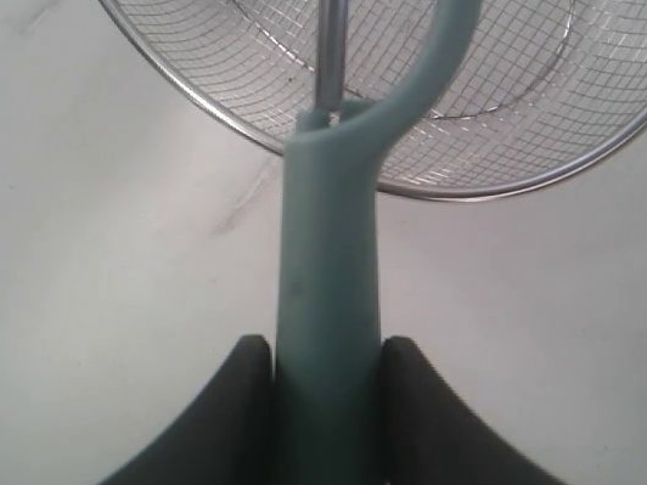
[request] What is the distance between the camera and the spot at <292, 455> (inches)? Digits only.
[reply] 3.9
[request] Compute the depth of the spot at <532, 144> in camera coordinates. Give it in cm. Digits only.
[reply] 26.0
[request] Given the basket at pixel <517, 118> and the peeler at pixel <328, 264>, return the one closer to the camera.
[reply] peeler
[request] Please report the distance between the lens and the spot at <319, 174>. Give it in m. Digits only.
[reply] 0.108
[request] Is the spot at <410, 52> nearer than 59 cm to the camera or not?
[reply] Yes.
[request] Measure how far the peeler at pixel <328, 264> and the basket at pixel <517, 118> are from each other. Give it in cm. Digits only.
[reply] 21.1
